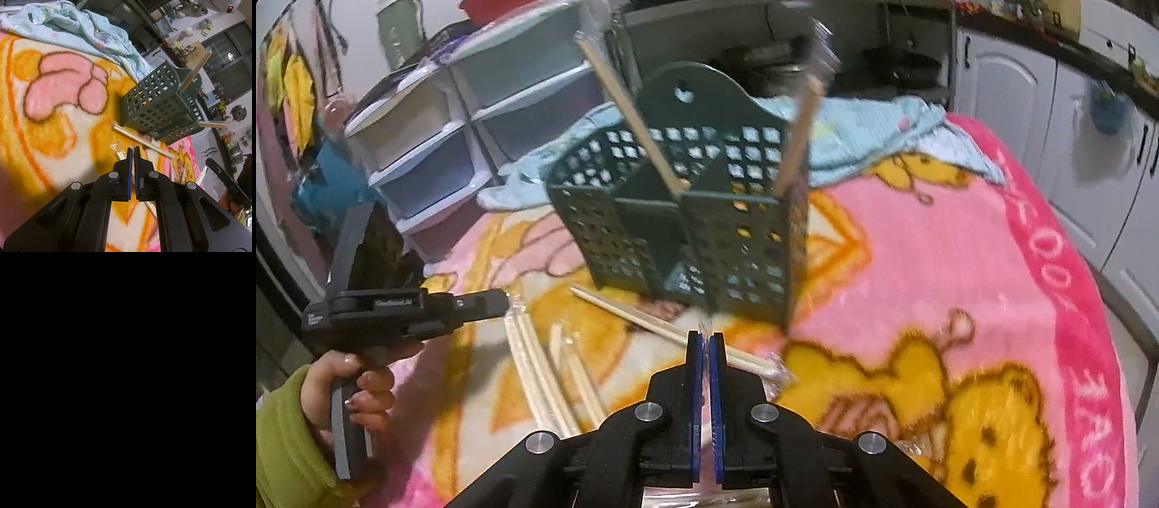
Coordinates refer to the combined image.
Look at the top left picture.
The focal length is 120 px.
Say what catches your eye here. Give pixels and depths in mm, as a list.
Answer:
- chopstick pack [119,154]: 171 mm
- crumpled light-blue cloth [77,28]: 196 mm

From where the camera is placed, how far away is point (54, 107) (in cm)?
12.7

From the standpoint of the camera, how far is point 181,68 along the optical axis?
0.622ft

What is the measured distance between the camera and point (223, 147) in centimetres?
87.3

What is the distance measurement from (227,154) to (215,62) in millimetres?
1606

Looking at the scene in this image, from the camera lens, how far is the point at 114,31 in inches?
11.51

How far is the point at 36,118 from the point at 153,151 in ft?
0.72

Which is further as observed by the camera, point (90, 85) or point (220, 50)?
point (220, 50)

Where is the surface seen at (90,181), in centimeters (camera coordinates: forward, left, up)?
(12.2, 4.1, -6.3)

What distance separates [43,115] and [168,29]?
4.783ft

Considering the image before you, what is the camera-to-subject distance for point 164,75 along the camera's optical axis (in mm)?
168

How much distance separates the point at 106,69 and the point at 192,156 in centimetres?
48.6

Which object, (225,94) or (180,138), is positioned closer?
(180,138)

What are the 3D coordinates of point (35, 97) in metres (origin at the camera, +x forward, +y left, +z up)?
(0.110, 0.109, 0.033)

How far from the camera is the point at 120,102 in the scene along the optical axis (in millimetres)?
235

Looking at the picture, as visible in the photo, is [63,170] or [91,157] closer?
[63,170]

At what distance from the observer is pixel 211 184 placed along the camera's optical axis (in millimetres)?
837

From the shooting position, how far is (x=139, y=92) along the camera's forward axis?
20.3 centimetres
